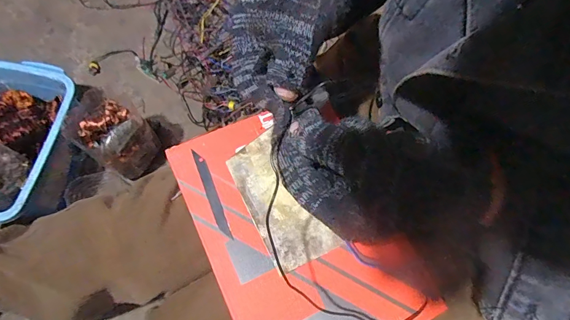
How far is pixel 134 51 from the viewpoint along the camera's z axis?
84.3 cm

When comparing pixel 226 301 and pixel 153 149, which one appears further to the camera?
pixel 153 149

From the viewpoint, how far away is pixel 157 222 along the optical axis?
34.4cm

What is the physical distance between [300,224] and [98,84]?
2.266ft

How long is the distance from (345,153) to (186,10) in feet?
2.48

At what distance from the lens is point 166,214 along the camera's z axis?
34.5 centimetres

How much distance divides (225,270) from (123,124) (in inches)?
17.33

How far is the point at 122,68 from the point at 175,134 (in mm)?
196

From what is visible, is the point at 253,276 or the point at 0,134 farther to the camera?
the point at 0,134

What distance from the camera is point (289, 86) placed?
0.773ft

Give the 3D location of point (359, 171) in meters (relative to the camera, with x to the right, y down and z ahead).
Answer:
(0.043, 0.007, 0.216)

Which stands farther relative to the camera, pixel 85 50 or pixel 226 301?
pixel 85 50

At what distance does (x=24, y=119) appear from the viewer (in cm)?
66.9

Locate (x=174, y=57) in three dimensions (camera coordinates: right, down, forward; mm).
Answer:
(-246, -228, 824)

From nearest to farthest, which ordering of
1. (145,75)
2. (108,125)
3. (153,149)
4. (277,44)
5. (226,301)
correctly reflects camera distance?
(277,44), (226,301), (108,125), (153,149), (145,75)

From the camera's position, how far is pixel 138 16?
87.1 cm

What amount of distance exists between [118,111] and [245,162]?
43.4 cm

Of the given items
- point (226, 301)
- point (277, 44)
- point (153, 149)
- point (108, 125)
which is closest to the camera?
point (277, 44)

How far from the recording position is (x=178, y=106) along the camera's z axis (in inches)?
31.54

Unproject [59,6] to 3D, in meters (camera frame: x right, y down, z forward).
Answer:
(-0.530, -0.362, 0.875)

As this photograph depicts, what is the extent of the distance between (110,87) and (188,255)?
0.59 m

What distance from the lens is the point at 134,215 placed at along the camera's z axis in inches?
13.85

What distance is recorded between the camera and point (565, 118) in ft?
0.64
